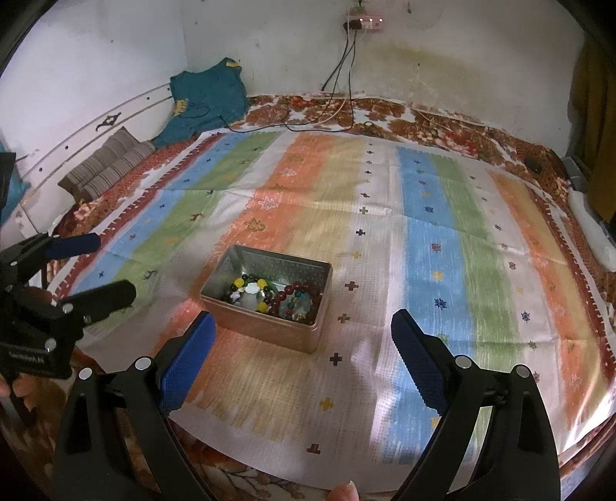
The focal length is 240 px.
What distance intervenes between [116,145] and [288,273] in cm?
91.4

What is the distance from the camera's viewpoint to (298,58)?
0.827m

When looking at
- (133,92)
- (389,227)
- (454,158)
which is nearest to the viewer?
(389,227)

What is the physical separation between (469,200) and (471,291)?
288 mm

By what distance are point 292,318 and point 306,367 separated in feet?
0.231

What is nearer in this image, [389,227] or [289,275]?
[289,275]

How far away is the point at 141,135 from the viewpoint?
0.806 metres

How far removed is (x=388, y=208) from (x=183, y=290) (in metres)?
0.401

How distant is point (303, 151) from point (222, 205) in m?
0.299

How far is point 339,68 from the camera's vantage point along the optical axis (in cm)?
82.2

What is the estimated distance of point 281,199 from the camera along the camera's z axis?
478 millimetres

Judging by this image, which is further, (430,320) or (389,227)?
(389,227)

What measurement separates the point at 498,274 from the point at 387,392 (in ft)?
1.010

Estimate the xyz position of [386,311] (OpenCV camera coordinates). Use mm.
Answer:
(105, 80, 297)

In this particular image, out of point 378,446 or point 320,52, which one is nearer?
point 378,446

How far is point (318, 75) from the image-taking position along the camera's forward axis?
34.37 inches

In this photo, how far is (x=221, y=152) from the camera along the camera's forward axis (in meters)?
0.661

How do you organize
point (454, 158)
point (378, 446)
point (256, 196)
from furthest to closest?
point (454, 158) → point (256, 196) → point (378, 446)

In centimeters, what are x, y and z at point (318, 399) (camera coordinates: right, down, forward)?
(1.2, 15.9, 22.0)

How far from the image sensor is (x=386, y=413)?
20.4 cm

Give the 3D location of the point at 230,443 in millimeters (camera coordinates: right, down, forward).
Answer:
(-77, 191, 168)

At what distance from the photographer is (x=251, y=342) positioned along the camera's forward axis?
278 mm

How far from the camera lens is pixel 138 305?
0.299 meters
